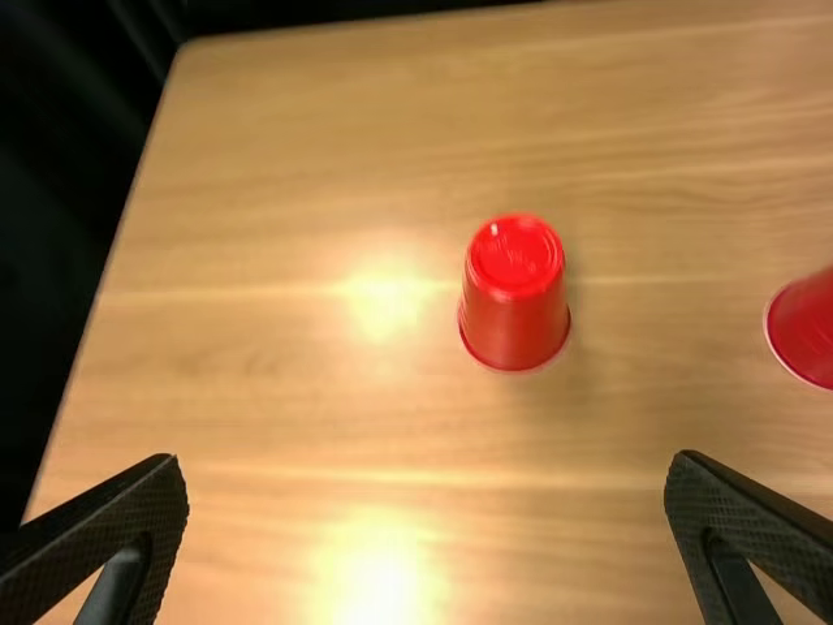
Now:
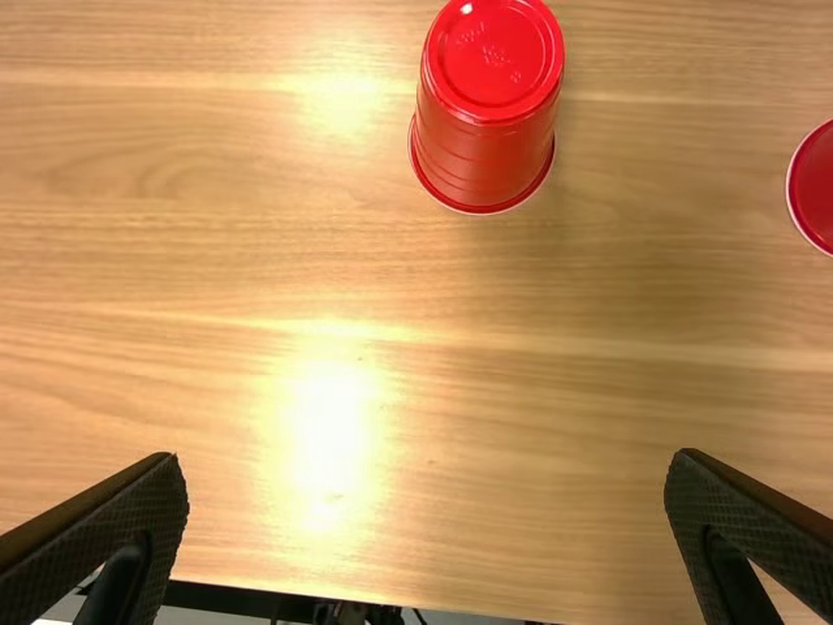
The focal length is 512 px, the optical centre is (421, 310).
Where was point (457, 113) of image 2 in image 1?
[493, 294]
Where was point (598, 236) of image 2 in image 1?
[616, 386]
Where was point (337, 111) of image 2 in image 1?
[400, 304]
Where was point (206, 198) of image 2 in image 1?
[298, 373]
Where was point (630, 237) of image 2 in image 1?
[644, 385]
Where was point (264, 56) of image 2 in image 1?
[346, 269]
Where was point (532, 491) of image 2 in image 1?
out of view
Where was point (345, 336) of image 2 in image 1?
[411, 483]
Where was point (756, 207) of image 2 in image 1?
[745, 354]
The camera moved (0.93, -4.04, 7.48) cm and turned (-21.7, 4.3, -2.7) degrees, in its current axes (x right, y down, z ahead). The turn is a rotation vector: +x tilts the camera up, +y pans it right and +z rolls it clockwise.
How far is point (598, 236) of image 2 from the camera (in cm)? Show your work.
Same point in image 1: (616, 386)
Lens distortion: small
Without the rotation = (616, 386) rotated by (21.7, -4.3, 2.7) degrees = (576, 198)
Shift in y = 198 − 236 = -38 px
Pixels from centre = 198 − 310 = -112 px
Depth = (focal length × move down − pixels from centre × move ahead) / shift = (512 × (-4.04) − (-112) × 7.48) / (-38) = (-2068.48 − (-837.76)) / (-38) = -1230.72 / (-38) = 32.4 cm
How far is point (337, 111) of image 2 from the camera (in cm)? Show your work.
Same point in image 1: (400, 304)
Lens distortion: small
Without the rotation = (400, 304) rotated by (21.7, -4.3, 2.7) degrees = (363, 96)
Shift in x = 363 − 337 = 26 px
Pixels from centre = 363 − 421 = -58 px
Depth = (focal length × move right − pixels from centre × move ahead) / shift = (512 × 0.93 − (-58) × 7.48) / 26 = (476.16 − (-433.84)) / 26 = 910 / 26 = 35.0 cm
